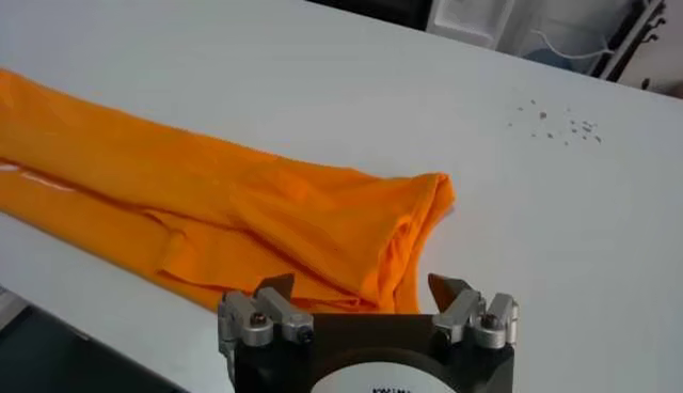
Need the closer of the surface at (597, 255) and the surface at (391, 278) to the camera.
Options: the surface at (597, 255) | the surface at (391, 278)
the surface at (391, 278)
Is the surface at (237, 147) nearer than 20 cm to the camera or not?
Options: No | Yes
No
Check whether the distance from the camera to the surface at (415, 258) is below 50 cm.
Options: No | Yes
Yes
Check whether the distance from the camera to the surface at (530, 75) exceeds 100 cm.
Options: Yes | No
No
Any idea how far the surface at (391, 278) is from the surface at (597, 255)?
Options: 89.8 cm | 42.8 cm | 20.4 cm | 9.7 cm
20.4 cm
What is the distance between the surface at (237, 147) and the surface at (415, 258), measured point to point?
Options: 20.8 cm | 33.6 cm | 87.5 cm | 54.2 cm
20.8 cm
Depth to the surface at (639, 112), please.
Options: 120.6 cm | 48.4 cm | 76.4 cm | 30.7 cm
48.4 cm
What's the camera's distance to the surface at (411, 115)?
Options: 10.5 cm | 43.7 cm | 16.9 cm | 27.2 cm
43.7 cm
